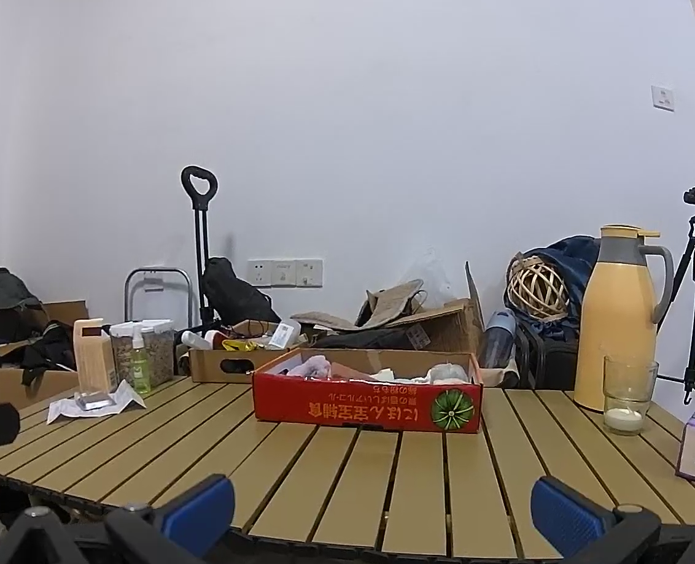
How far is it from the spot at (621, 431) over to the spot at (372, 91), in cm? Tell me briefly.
The distance from the spot at (621, 431) to the spot at (372, 91) is 123.6 centimetres.
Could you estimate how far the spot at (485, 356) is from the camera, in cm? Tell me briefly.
From where the picture was taken, the spot at (485, 356) is about 95.2 centimetres away.
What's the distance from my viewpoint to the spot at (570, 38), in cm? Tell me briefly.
The spot at (570, 38) lies at roughly 128.4 centimetres from the camera.
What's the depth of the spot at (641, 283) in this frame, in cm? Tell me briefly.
Measured from the camera, the spot at (641, 283) is 62.3 centimetres away.
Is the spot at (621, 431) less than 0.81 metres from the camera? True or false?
True.
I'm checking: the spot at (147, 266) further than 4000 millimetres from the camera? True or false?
False.
